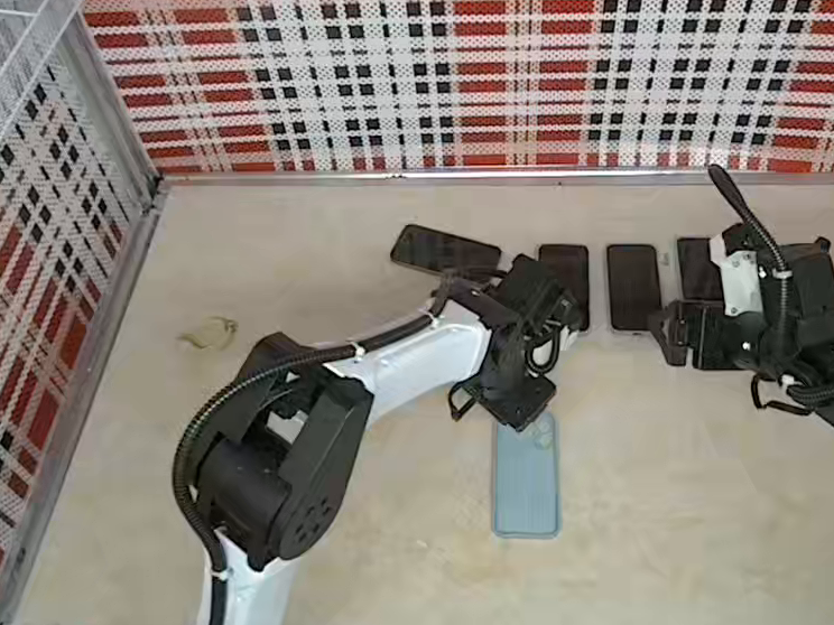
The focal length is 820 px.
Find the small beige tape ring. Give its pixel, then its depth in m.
(218, 330), 1.045 m
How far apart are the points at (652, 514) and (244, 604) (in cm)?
48.0
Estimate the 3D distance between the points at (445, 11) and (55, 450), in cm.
73.5
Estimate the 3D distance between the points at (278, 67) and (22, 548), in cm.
66.9
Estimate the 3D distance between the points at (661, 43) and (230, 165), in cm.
67.4
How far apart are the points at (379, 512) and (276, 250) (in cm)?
41.4
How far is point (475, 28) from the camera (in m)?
1.088
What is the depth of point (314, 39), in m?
1.097
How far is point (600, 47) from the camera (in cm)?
112.6
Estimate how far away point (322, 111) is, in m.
1.199
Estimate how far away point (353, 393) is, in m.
0.541
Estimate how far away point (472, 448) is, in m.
0.961
